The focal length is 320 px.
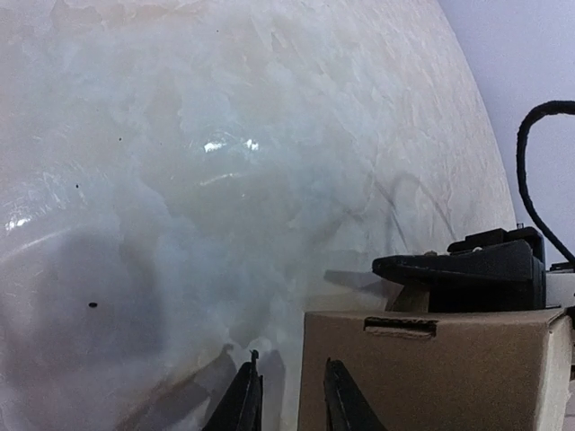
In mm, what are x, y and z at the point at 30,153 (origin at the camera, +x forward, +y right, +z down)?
(75, -81, -19)

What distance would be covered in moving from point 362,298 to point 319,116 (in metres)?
0.10

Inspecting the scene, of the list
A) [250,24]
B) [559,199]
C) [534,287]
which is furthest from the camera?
[559,199]

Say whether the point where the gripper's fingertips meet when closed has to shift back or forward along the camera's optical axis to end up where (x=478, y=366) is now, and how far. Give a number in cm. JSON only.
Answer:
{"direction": "back", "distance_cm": 2.1}

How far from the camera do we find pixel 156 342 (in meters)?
0.09

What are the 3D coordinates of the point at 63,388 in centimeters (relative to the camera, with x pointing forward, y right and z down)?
(7.0, -6.9, 5.3)

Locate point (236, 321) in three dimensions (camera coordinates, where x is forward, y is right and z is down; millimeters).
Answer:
(115, -20, 40)

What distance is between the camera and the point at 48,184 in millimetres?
79

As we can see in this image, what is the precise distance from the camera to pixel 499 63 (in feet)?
1.65

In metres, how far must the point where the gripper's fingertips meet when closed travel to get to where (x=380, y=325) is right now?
0.04

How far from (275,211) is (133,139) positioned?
0.215 feet

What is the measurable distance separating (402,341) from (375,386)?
0.02 m

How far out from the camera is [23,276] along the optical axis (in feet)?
0.23

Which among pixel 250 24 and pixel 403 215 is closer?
pixel 250 24

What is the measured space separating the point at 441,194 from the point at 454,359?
211mm

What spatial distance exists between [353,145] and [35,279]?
169 mm

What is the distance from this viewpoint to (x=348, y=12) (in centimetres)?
21.5

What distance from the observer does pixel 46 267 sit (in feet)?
0.25

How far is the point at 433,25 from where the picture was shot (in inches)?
15.32

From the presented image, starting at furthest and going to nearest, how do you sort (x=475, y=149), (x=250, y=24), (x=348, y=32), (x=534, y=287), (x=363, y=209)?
1. (x=475, y=149)
2. (x=348, y=32)
3. (x=363, y=209)
4. (x=250, y=24)
5. (x=534, y=287)

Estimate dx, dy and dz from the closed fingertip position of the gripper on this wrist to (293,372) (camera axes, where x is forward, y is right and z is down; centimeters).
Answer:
(3.4, 0.1, 1.8)

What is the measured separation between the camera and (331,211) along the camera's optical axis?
0.16m

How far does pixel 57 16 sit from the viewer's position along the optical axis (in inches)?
3.18

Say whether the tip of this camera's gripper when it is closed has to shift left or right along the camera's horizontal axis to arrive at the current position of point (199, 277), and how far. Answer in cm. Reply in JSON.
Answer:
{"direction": "left", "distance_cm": 3.3}

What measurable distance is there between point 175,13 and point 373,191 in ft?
0.48

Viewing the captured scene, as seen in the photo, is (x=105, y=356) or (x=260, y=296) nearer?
(x=105, y=356)

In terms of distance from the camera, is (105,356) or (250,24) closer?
(105,356)
